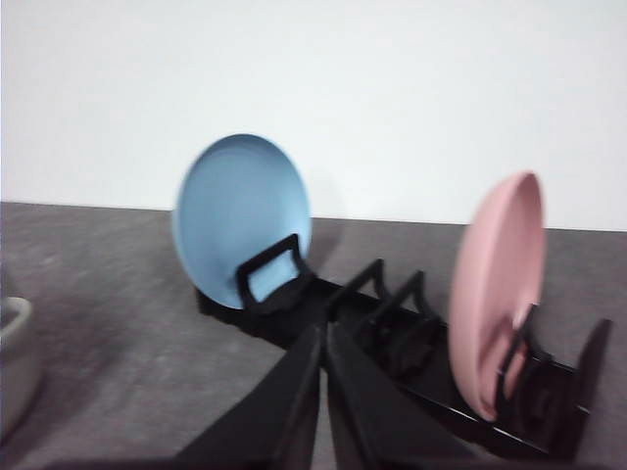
Determine whether the spot at (265, 272) or the spot at (59, 53) is closer to the camera.

The spot at (265, 272).

Determine whether the spot at (201, 393) or the spot at (238, 164) is closer to the camera.

The spot at (201, 393).

Determine whether the spot at (345, 187) or the spot at (340, 270) is closer to the camera.

The spot at (340, 270).

